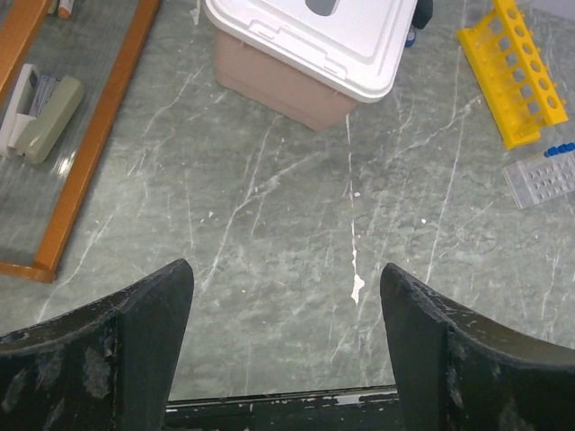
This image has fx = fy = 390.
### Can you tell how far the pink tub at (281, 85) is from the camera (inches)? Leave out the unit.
18.1

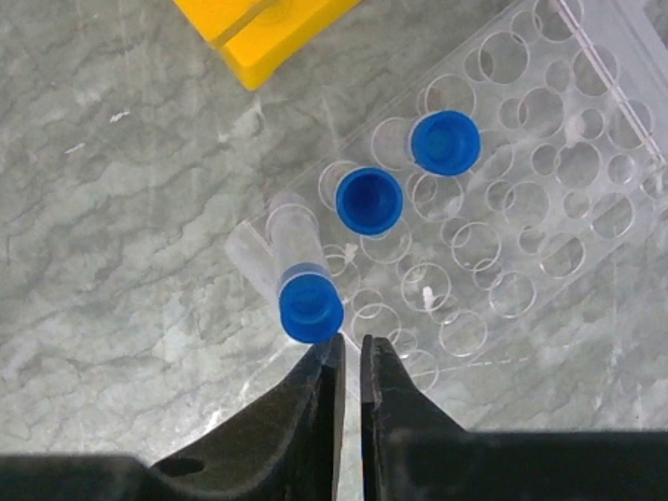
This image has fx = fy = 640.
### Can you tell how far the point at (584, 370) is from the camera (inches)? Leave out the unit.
9.1

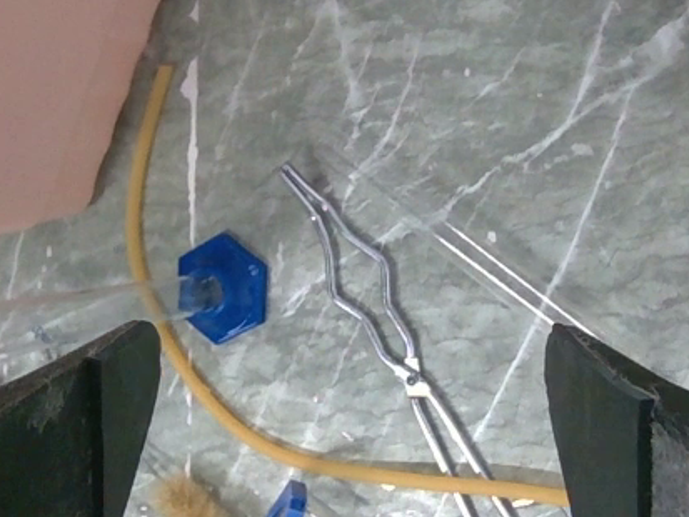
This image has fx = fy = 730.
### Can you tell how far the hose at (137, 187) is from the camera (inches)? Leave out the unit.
15.7

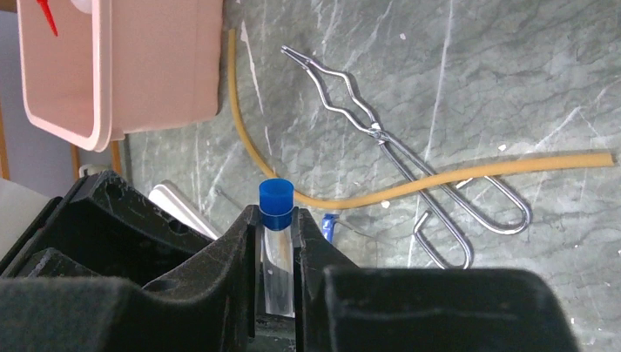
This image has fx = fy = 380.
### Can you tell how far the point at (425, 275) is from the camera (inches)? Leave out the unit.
1.4

